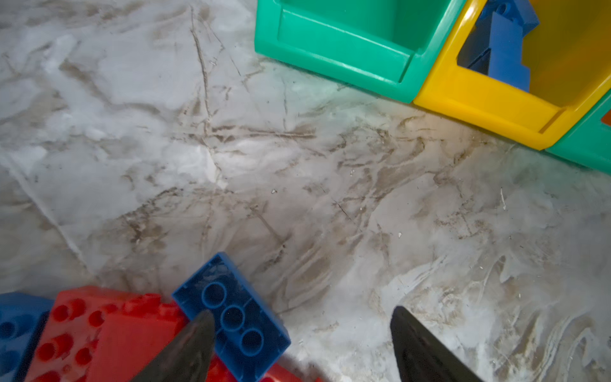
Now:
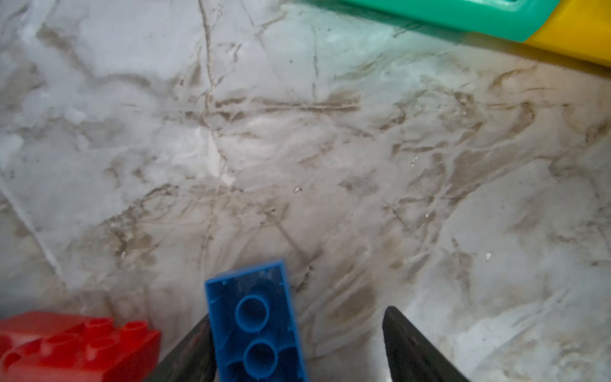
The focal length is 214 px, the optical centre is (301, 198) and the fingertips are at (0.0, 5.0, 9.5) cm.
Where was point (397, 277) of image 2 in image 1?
[343, 250]
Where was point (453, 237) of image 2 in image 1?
[378, 223]
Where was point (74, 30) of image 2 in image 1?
[94, 66]
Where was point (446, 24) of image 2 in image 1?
[366, 89]
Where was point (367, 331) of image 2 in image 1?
[323, 288]
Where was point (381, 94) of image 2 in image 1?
[330, 127]
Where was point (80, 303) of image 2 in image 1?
[100, 281]
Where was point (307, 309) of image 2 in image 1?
[282, 275]
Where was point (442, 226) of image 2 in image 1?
[370, 216]
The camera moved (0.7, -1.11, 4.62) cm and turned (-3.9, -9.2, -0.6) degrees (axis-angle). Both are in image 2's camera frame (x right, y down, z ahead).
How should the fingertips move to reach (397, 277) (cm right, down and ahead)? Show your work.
Same point in image 1: (343, 250)
Lens distortion: small
Without the rotation = (343, 250) rotated by (3.9, 9.2, 0.6) degrees = (379, 237)
Parallax in y = 237 - 277 = -40 px
Pixels from centre = 237 - 198 = 39 px
Depth = (focal length · move down - pixels from centre · move ahead) / parallax = (214 · (-1.11) - 39 · 4.62) / (-40) = (-237.54 - 180.18) / (-40) = -417.72 / (-40) = 10.4 cm
Right of the camera ≈ 4.7 cm
Down from the camera ≈ 3.6 cm
Offset = (right, down, depth) - fingertips = (4.7, 3.6, 10.4) - (0.0, 5.0, 9.5) = (4.7, -1.4, 0.9) cm
Between the fingers? maybe
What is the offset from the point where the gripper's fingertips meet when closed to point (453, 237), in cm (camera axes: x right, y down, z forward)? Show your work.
Same point in image 1: (378, 223)
Lens distortion: small
Without the rotation = (378, 223) rotated by (3.9, 9.2, 0.6) degrees = (419, 211)
Parallax in x = 419 - 453 = -34 px
Pixels from centre = 419 - 301 = 118 px
Depth = (focal length · move right - pixels from centre · move ahead) / parallax = (214 · 0.7 - 118 · 4.62) / (-34) = (149.8 - 545.16) / (-34) = -395.36 / (-34) = 11.6 cm
Right of the camera = (x - centre x) · depth / focal length = (453 - 301) · 11.6 / 214 = 8.2 cm
Down from the camera = (y - centre y) · depth / focal length = (237 - 198) · 11.6 / 214 = 2.1 cm
Offset = (right, down, depth) - fingertips = (8.2, 2.1, 11.6) - (0.0, 5.0, 9.5) = (8.2, -2.9, 2.1) cm
Between the fingers? no
